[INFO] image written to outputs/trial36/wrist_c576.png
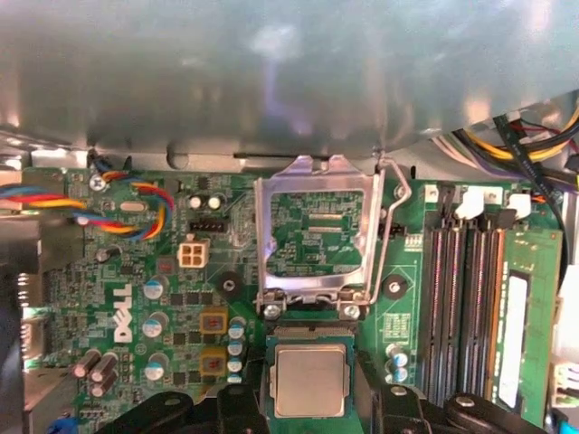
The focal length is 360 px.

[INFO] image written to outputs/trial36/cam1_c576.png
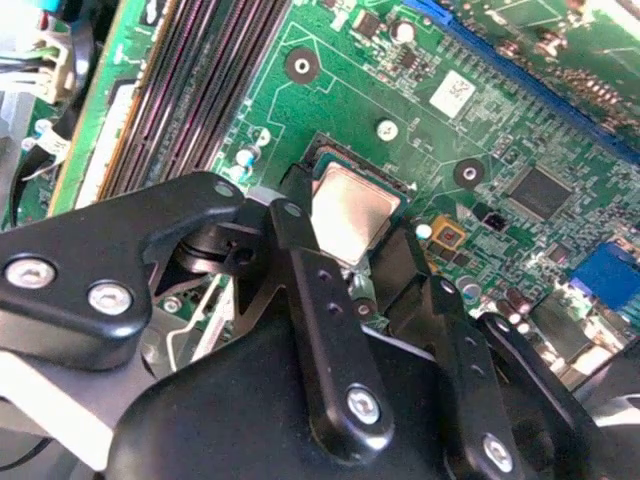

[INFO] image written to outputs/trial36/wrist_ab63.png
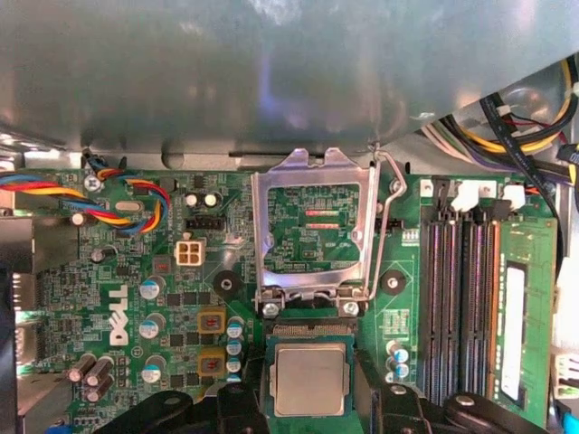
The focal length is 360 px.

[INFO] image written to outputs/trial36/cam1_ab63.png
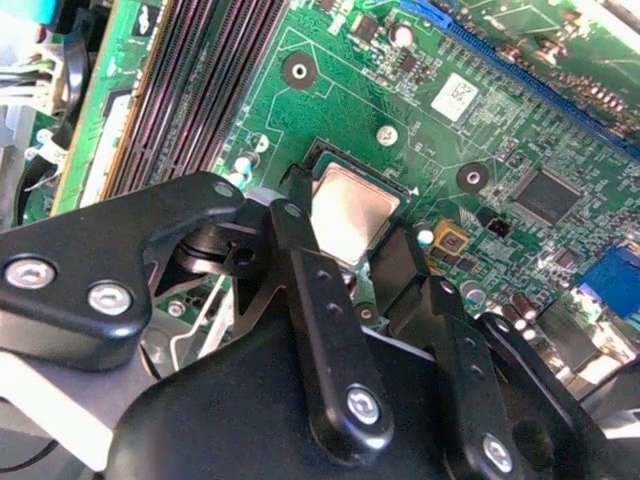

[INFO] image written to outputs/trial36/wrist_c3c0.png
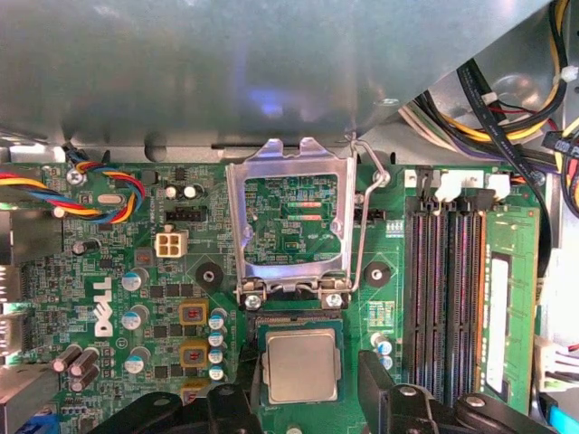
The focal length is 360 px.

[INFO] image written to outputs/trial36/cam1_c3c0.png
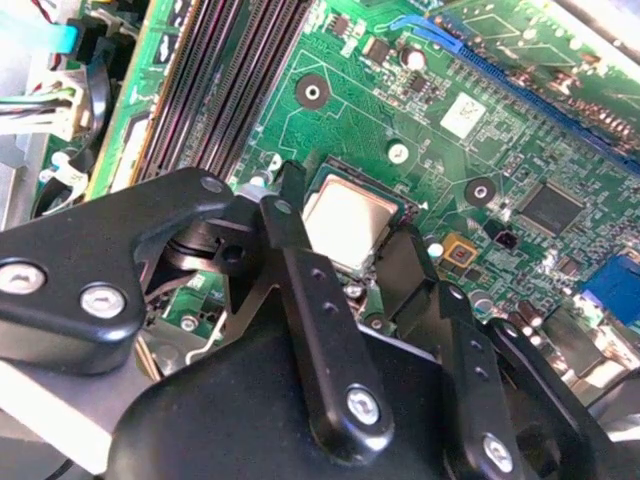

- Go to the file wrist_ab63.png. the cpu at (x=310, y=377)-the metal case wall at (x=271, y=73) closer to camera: metal case wall
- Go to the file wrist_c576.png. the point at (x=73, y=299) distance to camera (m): 0.156
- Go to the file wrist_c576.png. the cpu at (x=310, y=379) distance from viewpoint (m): 0.149
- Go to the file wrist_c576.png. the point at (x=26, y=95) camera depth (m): 0.067
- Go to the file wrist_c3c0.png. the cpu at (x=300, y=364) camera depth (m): 0.155
